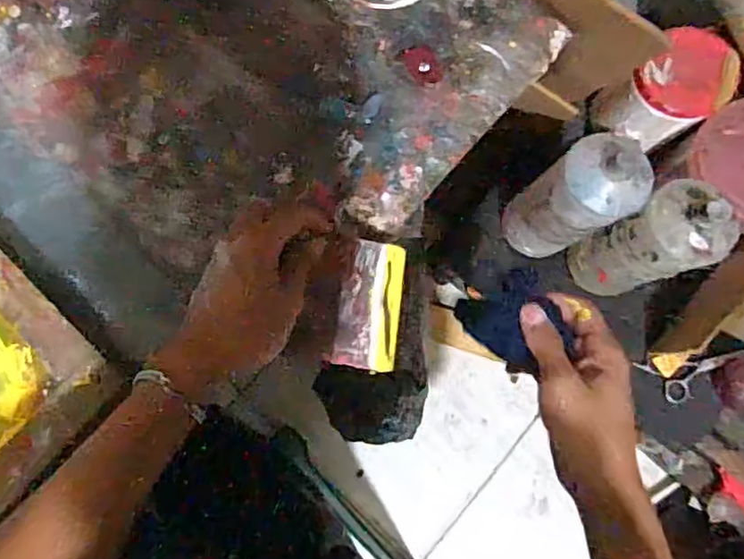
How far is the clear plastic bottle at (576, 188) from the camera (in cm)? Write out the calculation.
Opposite edges: (501, 232), (647, 156)
Actual size ~ 17.6 cm
Apparent size = sqrt((647 - 501)**2 + (232 - 156)**2) = 165 px
Focal length ~ 610 px
Distance = focal length * actual size / apparent size = 610 * 17.6 / 165 = 65.1 cm
